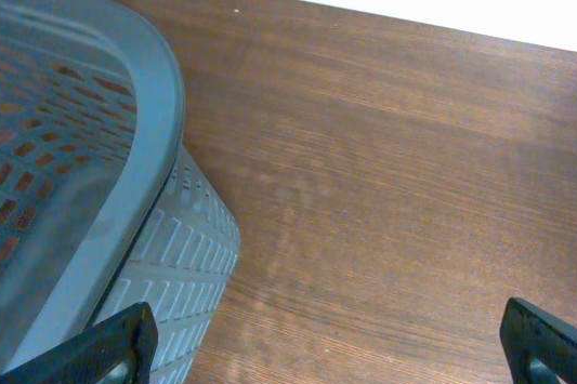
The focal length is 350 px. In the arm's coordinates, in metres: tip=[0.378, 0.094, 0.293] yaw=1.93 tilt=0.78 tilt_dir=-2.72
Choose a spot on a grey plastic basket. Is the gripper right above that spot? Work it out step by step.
Grey plastic basket: at (81, 184)
Spot straight below the gripper: (346, 314)
Offset right in the image ≈ -0.309 m
Offset up in the image ≈ 0.142 m
Image right, in the arm's axes = (cos(yaw), sin(yaw)) = (cos(1.93), sin(1.93)) = (-0.352, 0.936)
Image up, in the arm's axes = (-sin(yaw), cos(yaw)) = (-0.936, -0.352)
Move = offset right × image right + offset up × image up = -0.309 × (-0.352, 0.936) + 0.142 × (-0.936, -0.352) = (-0.024, -0.339) m
Target = tip + move = (0.378, 0.094) + (-0.024, -0.339) = (0.354, -0.245) m
Length of the move = √((-0.024)² + (-0.339)²) = 0.340 m
Lined up (within 0.02 m)? 0.340 ≥ 0.02, so no
